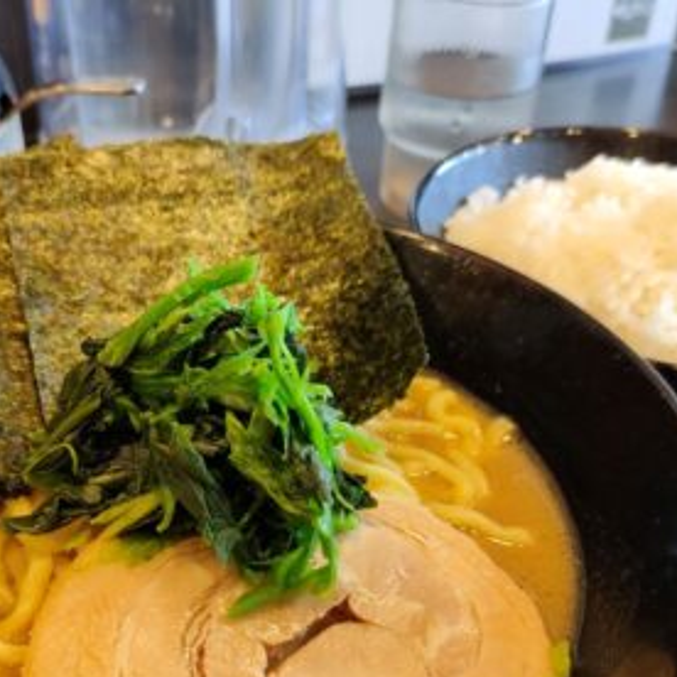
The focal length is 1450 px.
I'd like to know the width of the spinach greens located at (207, 435). I need it in centimetres. Maybe 6.8 cm.
